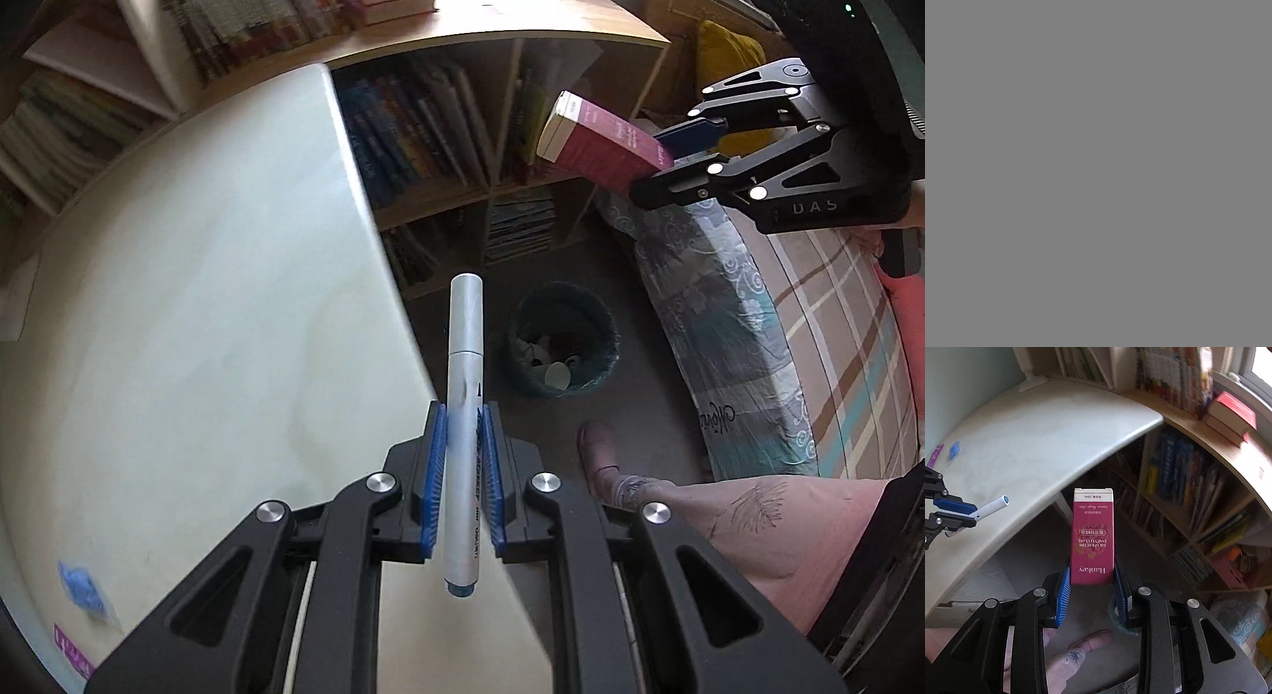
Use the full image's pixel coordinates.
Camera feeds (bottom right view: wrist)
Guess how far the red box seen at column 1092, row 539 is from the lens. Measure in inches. The depth is 4.2 in.
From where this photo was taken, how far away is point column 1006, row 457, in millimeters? Around 259 mm.
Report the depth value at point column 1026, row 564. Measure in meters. Roughly 0.929 m from the viewpoint.
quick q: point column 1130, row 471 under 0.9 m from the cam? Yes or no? yes
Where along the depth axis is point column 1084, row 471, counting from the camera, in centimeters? Roughly 23.3 cm from the viewpoint.
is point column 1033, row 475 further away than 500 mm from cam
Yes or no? no
